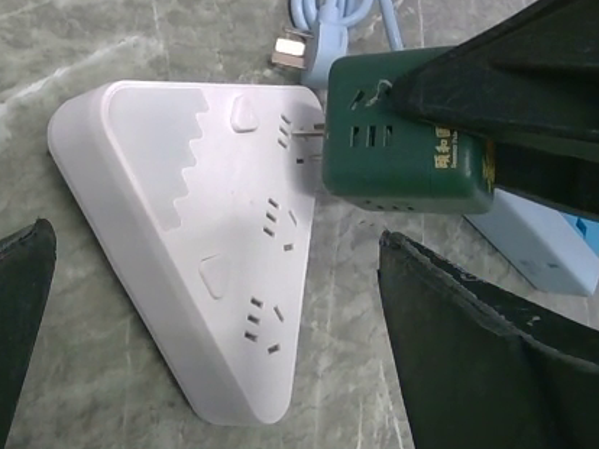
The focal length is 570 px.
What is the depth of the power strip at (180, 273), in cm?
20.6
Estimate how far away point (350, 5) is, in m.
0.336
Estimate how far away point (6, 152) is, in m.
0.204
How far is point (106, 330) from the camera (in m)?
0.208
